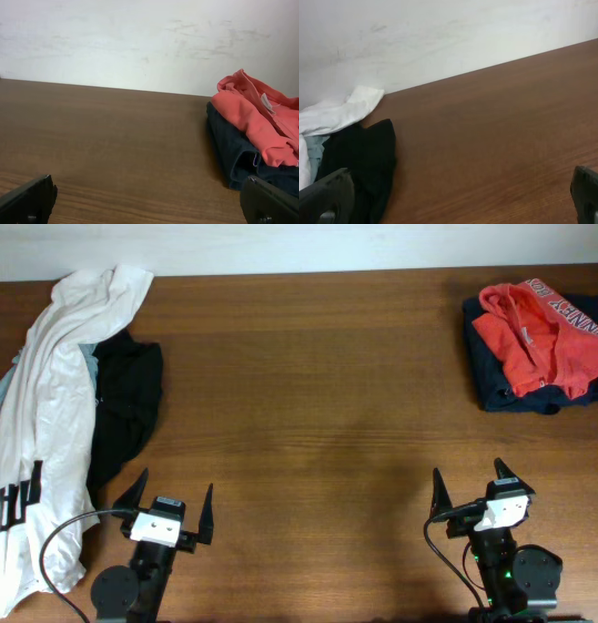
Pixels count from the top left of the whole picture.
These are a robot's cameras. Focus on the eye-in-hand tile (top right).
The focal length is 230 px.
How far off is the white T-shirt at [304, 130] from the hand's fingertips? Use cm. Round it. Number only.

43

